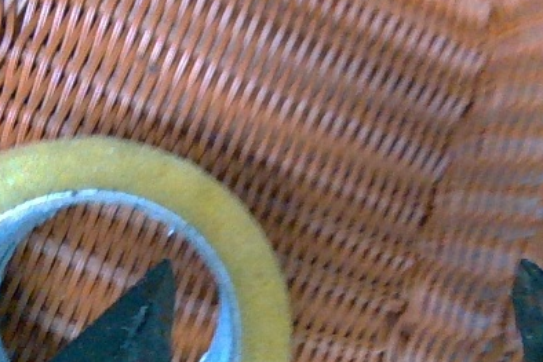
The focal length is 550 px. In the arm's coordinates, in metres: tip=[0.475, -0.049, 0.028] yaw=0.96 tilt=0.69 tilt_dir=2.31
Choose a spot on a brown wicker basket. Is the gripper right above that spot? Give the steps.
Brown wicker basket: at (405, 26)
Spot straight below the gripper: (280, 259)
Offset right in the image ≈ 0.057 m
Offset up in the image ≈ 0.088 m
Image right, in the arm's axes = (cos(yaw), sin(yaw)) = (cos(0.96), sin(0.96)) = (0.574, 0.819)
Image up, in the arm's axes = (-sin(yaw), cos(yaw)) = (-0.819, 0.574)
Move = offset right * image right + offset up * image up = 0.057 * (0.574, 0.819) + 0.088 * (-0.819, 0.574) = (-0.039, 0.097) m
Goal = tip + move = (0.475, -0.049) + (-0.039, 0.097) = (0.436, 0.048) m
Distance to move = sqrt((-0.039)^2 + 0.097^2) = 0.105 m
Lined up (within 0.02 m)? 0.105 >= 0.02, so no
